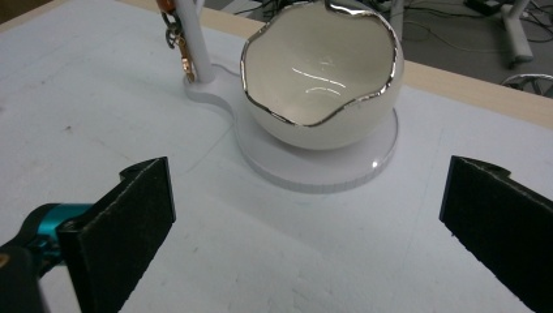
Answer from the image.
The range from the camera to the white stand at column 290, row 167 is 0.26 m.
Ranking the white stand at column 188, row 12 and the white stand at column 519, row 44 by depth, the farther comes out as the white stand at column 519, row 44.
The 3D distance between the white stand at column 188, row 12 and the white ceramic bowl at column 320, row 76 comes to 0.14 m.
